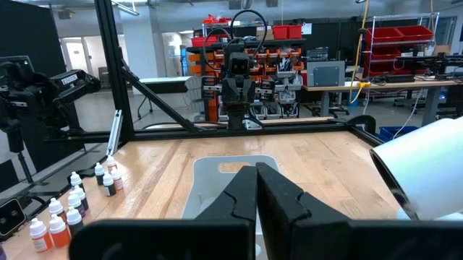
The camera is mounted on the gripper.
Input: how far r the fingers from the white cap seen at (37, 227)
Give it in inches.
Output: 14.6 in.
